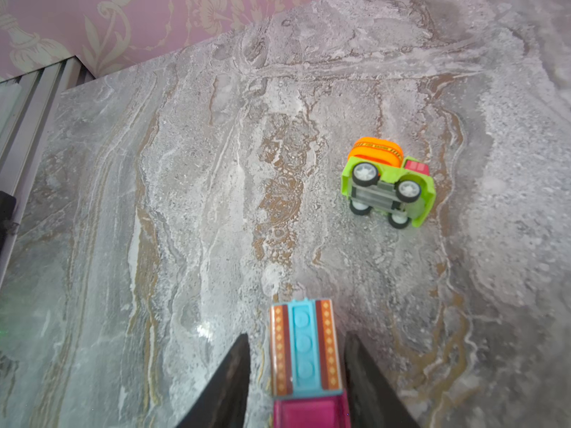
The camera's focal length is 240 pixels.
<question>Of the two, the spot at pixel <488, 286> and the spot at pixel <440, 71>, which is closest to the camera?</question>
<answer>Of the spot at pixel <488, 286> and the spot at pixel <440, 71>, nearest the camera position is the spot at pixel <488, 286>.</answer>
<question>Using depth, how far is the spot at pixel <304, 155> from the spot at pixel <76, 163>?</question>
<answer>Measured in 3D, the distance from the spot at pixel <304, 155> to the spot at pixel <76, 163> is 199mm.</answer>
<question>Depth estimate for the spot at pixel <76, 163>, please.</question>
<answer>Measured from the camera, the spot at pixel <76, 163> is 214mm away.</answer>
<question>Determine whether the spot at pixel <429, 250> or the spot at pixel <304, 155> is closer to the camera.</question>
<answer>Out of the spot at pixel <429, 250> and the spot at pixel <304, 155>, closest to the camera is the spot at pixel <429, 250>.</answer>
<question>Any idea how far the spot at pixel <445, 139> is from the spot at pixel <354, 227>?</question>
<answer>The distance from the spot at pixel <445, 139> to the spot at pixel <354, 227> is 88mm.</answer>
<question>What's the as-the-crow-flies distance from the spot at pixel <429, 250> to the spot at pixel <440, 71>?</question>
<answer>The distance of the spot at pixel <429, 250> from the spot at pixel <440, 71> is about 148mm.</answer>
<question>I'd like the distance from the camera to the spot at pixel <354, 227>.</question>
<answer>From the viewpoint of this photo, the spot at pixel <354, 227> is 140mm away.</answer>
<question>Is the spot at pixel <445, 139> out past 300mm from the camera?</question>
<answer>no</answer>
